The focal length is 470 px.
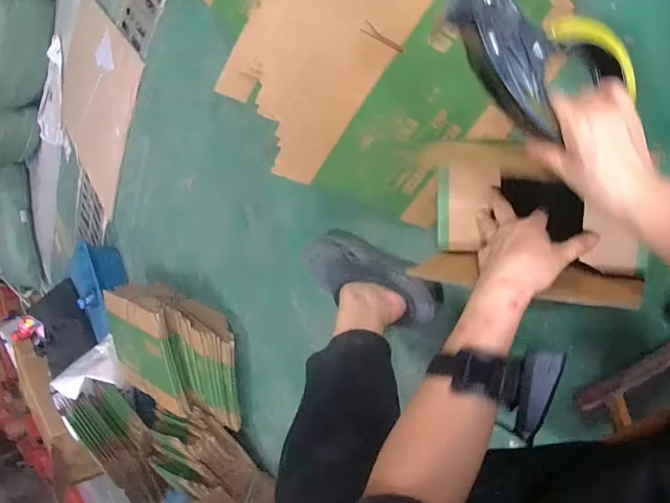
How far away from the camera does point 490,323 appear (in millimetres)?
337

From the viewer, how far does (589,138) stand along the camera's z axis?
0.956 feet

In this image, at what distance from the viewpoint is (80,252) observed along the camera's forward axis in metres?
1.561

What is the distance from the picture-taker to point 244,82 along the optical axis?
0.644m

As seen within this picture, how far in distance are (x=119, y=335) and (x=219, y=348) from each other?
0.389 metres

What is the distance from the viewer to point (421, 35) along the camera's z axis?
0.510 m

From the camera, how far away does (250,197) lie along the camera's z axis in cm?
100.5

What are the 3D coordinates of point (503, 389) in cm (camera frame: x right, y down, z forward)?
(12.2, 10.8, 32.8)

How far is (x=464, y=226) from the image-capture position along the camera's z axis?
497 millimetres

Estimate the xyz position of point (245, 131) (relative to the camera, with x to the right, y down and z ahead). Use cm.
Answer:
(-19.8, -24.8, 97.6)

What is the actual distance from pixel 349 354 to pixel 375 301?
11.5 cm

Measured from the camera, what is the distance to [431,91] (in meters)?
0.567

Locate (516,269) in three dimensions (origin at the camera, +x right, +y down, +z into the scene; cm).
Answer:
(14.1, 1.6, 34.9)

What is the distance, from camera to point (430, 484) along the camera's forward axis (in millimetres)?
304

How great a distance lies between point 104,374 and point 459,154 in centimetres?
129.4

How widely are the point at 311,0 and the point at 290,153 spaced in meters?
0.198

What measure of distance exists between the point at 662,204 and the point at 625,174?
3.5 centimetres
